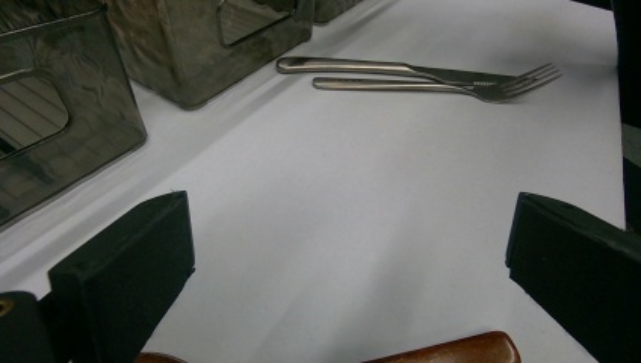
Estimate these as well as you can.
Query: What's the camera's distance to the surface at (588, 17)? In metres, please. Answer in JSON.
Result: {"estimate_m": 0.421}
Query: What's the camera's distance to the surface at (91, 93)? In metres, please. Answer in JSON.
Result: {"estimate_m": 0.156}
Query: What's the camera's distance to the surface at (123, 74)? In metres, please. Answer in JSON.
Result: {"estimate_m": 0.166}
